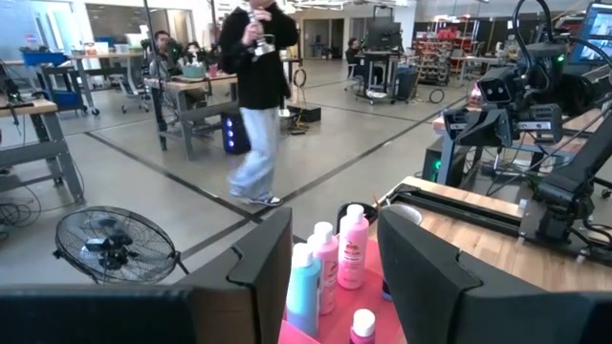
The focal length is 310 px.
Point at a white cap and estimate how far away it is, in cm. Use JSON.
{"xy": [302, 249], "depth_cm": 42.8}
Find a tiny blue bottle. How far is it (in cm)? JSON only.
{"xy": [304, 280], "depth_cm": 42.3}
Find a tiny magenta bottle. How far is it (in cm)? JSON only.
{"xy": [354, 223], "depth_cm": 52.7}
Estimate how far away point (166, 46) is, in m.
3.531
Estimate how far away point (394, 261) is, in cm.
8.9
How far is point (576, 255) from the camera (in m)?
0.651
